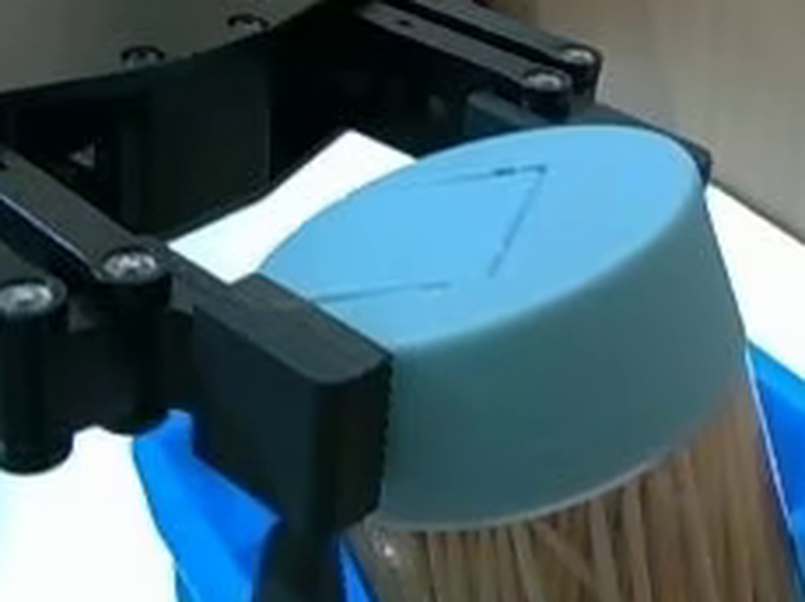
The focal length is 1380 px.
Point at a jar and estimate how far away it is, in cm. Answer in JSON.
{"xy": [575, 544], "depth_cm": 13.4}
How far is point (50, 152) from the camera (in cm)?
15.6
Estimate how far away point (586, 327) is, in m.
0.141
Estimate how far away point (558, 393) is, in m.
0.142
